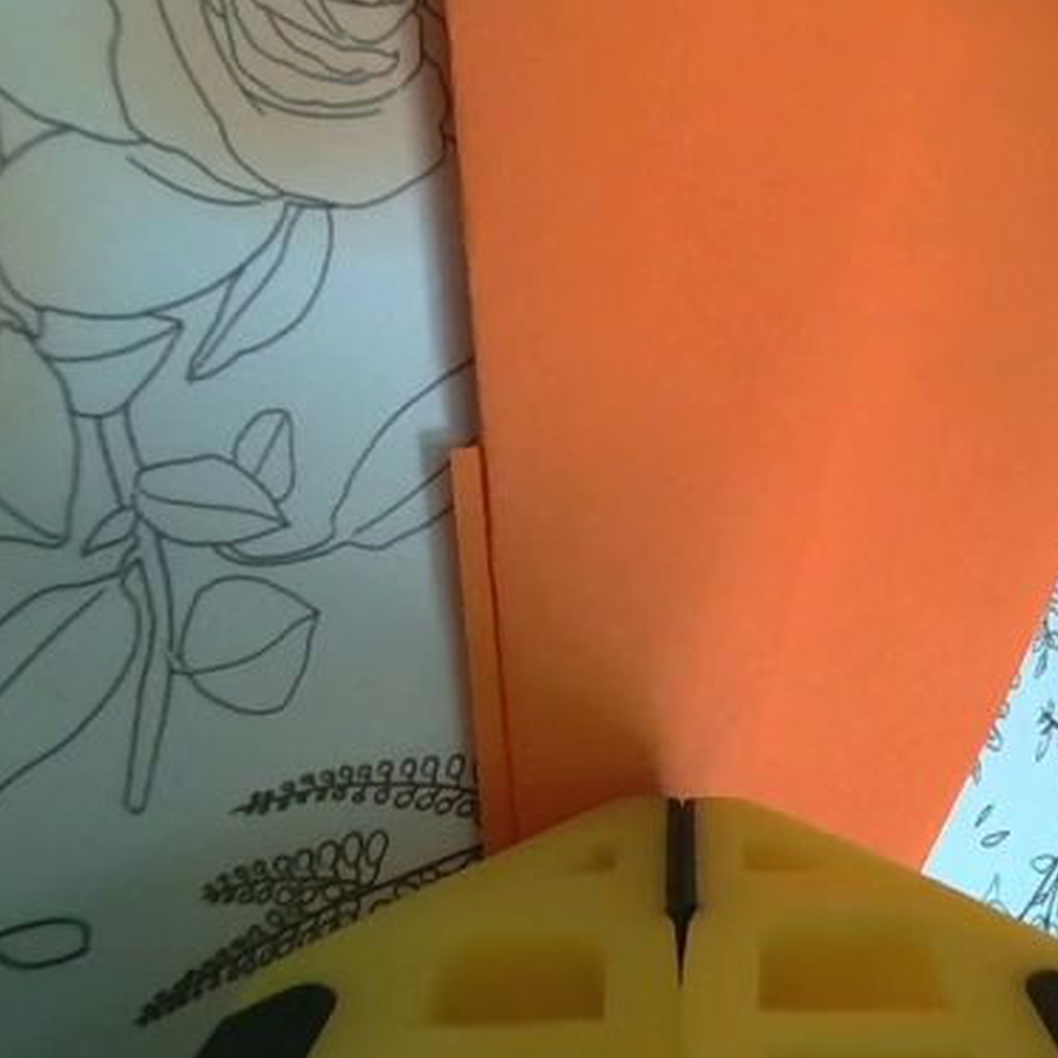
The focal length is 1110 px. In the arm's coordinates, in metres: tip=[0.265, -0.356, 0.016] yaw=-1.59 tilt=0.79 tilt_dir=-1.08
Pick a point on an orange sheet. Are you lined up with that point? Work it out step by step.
Orange sheet: at (795, 29)
Spot straight below the gripper: (650, 840)
Offset right in the picture ~ 0.016 m
Offset up in the picture ~ 0.070 m
Picture right, in the arm's axes = (cos(yaw), sin(yaw)) = (cos(-1.59), sin(-1.59)) = (-0.019, -1.000)
Picture up, in the arm's axes = (-sin(yaw), cos(yaw)) = (1.000, -0.019)
Move = offset right * picture right + offset up * picture up = 0.016 * (-0.019, -1.000) + 0.070 * (1.000, -0.019) = (0.070, -0.017) m
Target = tip + move = (0.265, -0.356) + (0.070, -0.017) = (0.335, -0.373) m
Length of the move = sqrt(0.070**2 + (-0.017)**2) = 0.072 m
Lined up (within 0.02 m)? 0.072 >= 0.02, so no
